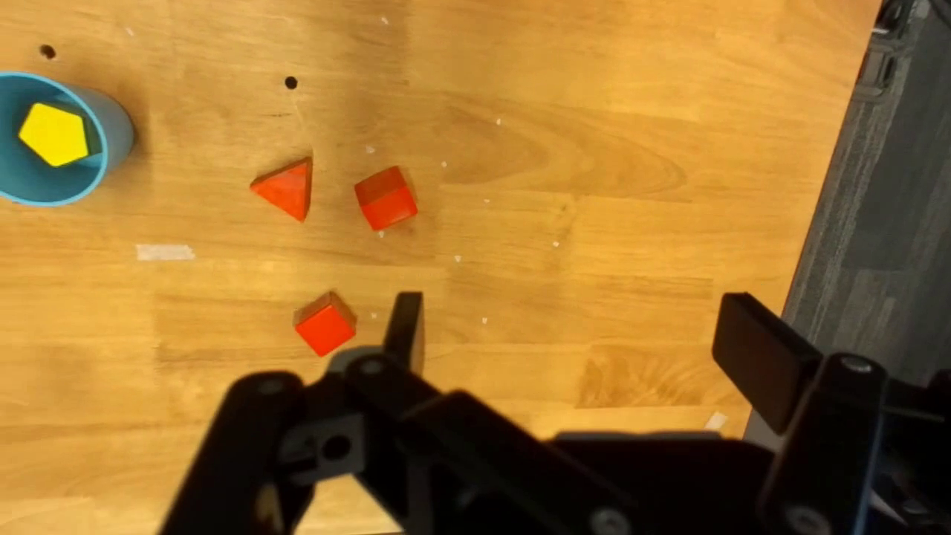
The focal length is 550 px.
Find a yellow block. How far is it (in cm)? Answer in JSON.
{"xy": [56, 135], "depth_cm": 36.3}
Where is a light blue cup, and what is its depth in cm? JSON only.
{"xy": [115, 131], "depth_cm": 37.0}
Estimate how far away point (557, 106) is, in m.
0.48
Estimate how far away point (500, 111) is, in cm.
47.0
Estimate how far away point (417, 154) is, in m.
0.47
